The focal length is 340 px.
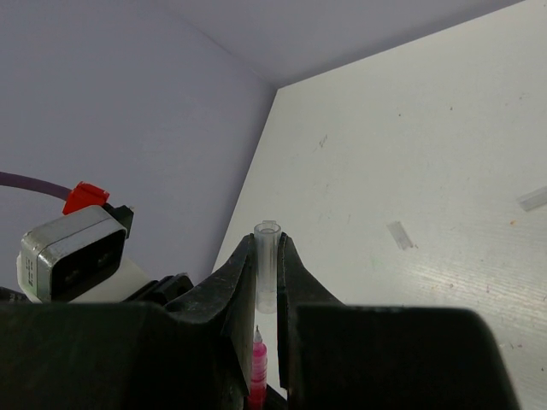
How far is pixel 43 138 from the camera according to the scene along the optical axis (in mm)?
615

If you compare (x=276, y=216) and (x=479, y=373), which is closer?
(x=479, y=373)

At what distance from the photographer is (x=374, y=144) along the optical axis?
1.764ft

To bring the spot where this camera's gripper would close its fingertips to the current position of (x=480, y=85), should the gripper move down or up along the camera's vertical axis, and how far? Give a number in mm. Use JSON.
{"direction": "up", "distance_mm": 170}

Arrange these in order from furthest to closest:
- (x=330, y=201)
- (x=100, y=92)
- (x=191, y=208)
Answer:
(x=191, y=208)
(x=100, y=92)
(x=330, y=201)

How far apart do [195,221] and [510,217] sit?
2.061 feet

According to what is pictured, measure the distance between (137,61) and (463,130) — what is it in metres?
0.635

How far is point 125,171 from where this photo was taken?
2.297ft

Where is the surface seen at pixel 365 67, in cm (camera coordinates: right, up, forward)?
(15.9, 25.5, 62.7)

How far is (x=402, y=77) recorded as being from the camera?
54.3 cm

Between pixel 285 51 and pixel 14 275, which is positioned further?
pixel 285 51

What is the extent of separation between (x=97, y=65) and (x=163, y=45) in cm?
14.7

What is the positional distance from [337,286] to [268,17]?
0.516 metres

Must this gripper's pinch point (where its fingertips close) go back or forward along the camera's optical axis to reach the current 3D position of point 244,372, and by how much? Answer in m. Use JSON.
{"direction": "back", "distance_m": 0.077}

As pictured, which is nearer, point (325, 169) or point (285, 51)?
point (325, 169)

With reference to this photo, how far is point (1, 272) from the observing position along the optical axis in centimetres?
59.0

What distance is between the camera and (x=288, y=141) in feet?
2.443

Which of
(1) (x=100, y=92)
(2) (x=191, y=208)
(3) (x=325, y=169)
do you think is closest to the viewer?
(3) (x=325, y=169)

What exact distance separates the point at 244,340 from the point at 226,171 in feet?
2.550

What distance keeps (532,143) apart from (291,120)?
49.0cm

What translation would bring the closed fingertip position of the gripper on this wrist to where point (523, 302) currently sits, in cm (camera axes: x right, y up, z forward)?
(23.6, -7.6, 16.6)

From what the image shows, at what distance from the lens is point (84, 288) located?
0.181 m

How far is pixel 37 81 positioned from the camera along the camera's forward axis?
60.4cm

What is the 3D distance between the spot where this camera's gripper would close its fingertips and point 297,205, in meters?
0.490

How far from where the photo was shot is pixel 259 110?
87.6 centimetres

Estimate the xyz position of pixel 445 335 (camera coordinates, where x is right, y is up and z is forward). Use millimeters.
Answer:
(16, -13, 33)

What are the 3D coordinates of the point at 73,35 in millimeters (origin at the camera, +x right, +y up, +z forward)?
(-394, 320, 634)
